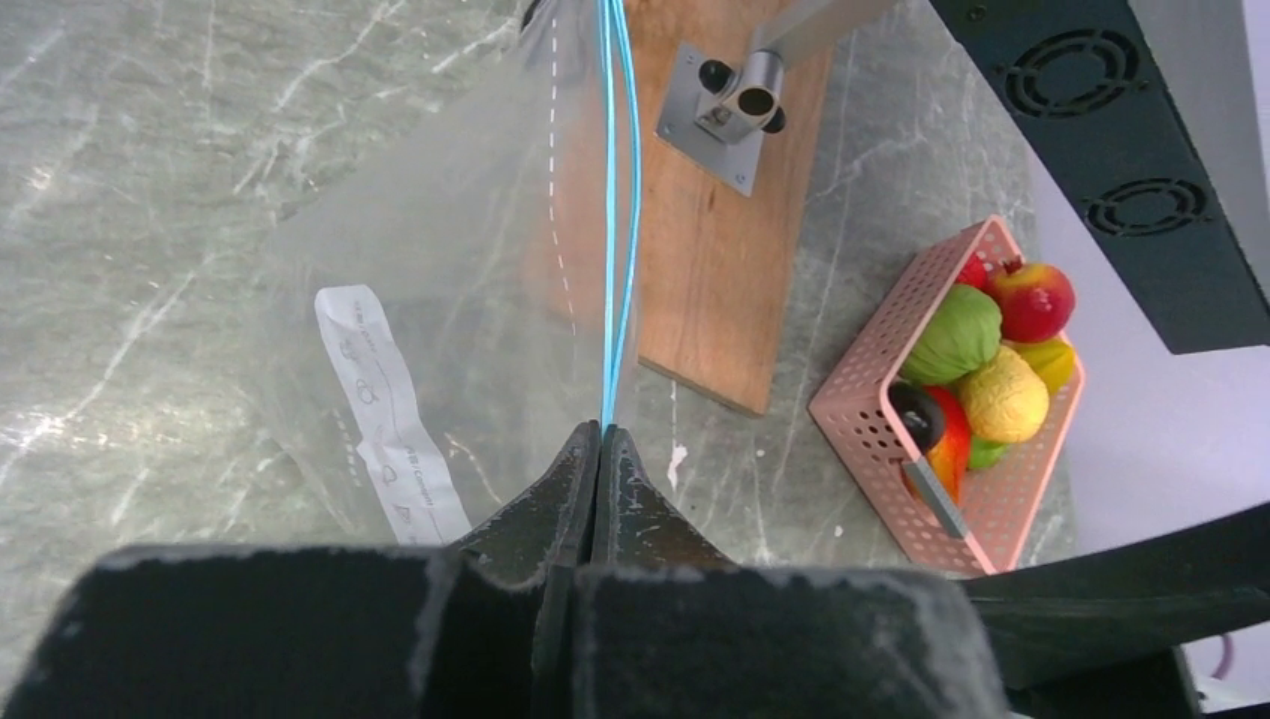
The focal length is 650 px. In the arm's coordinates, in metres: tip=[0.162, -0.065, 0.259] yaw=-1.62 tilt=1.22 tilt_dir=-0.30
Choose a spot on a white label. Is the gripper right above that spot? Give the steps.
White label: at (399, 450)
Where the gripper would land: (370, 490)
Offset right in the image ≈ 0.014 m
Offset up in the image ≈ 0.024 m
Image right, in the arm's axes = (cos(yaw), sin(yaw)) = (cos(-1.62), sin(-1.62)) = (-0.049, -0.999)
Image up, in the arm's axes = (-sin(yaw), cos(yaw)) = (0.999, -0.049)
Move = offset right * image right + offset up * image up = 0.014 * (-0.049, -0.999) + 0.024 * (0.999, -0.049) = (0.023, -0.015) m
Target = tip + move = (0.162, -0.065) + (0.023, -0.015) = (0.185, -0.080) m
Distance to move = sqrt(0.023^2 + (-0.015)^2) = 0.027 m
Lined up (within 0.02 m)? 0.027 >= 0.02, so no
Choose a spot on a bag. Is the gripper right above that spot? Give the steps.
Bag: at (447, 321)
Where the gripper would land: (370, 490)
Offset right in the image ≈ 0.034 m
Offset up in the image ≈ 0.104 m
Image right, in the arm's axes = (cos(yaw), sin(yaw)) = (cos(-1.62), sin(-1.62)) = (-0.049, -0.999)
Image up, in the arm's axes = (-sin(yaw), cos(yaw)) = (0.999, -0.049)
Move = offset right * image right + offset up * image up = 0.034 * (-0.049, -0.999) + 0.104 * (0.999, -0.049) = (0.102, -0.039) m
Target = tip + move = (0.162, -0.065) + (0.102, -0.039) = (0.264, -0.104) m
Distance to move = sqrt(0.102^2 + (-0.039)^2) = 0.109 m
Lined up (within 0.02 m)? 0.109 >= 0.02, so no
